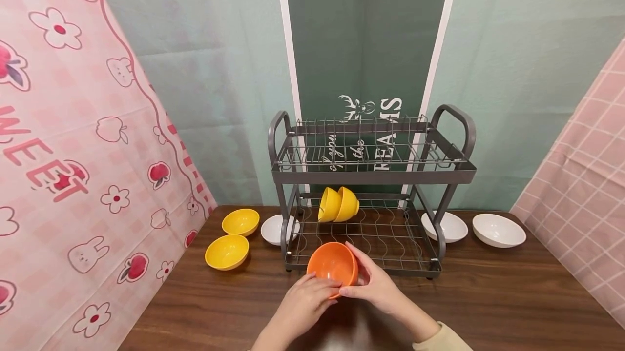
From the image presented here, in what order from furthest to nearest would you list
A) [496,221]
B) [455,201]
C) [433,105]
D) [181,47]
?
[455,201], [496,221], [433,105], [181,47]

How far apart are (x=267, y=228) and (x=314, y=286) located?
28.8 cm

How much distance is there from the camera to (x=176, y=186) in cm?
63.3

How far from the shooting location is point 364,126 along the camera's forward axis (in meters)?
0.59

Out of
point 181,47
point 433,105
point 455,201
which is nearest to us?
point 181,47

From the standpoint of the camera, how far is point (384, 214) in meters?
0.74

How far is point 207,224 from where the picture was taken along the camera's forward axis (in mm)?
771

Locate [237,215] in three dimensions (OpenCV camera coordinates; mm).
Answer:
(-220, 138, 702)

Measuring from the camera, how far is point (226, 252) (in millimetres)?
581

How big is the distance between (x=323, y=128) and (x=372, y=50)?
215 mm

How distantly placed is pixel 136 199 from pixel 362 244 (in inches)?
23.19

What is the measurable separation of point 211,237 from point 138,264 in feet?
0.75

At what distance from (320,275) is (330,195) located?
9.03 inches

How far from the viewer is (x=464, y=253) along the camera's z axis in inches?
23.59

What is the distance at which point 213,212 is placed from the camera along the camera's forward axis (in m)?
0.81

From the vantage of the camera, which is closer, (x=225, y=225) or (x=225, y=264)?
(x=225, y=264)

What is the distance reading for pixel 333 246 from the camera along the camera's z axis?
46.8 cm

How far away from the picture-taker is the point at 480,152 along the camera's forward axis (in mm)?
612

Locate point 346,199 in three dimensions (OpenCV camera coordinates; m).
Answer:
(0.103, 0.070, 0.594)

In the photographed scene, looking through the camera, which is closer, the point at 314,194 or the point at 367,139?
the point at 367,139

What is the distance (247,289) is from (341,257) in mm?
264

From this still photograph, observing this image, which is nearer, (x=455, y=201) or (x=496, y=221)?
(x=496, y=221)

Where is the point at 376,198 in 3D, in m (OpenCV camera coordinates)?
(0.215, 0.077, 0.700)
